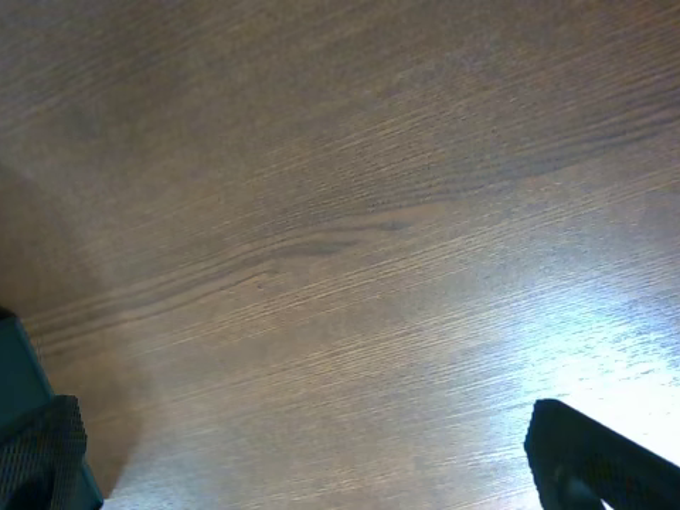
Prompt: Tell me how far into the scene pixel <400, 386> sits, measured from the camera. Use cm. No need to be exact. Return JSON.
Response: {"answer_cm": 35}

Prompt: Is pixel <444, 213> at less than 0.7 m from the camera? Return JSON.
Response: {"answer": true}

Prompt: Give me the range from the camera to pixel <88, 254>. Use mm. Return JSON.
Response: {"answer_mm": 346}

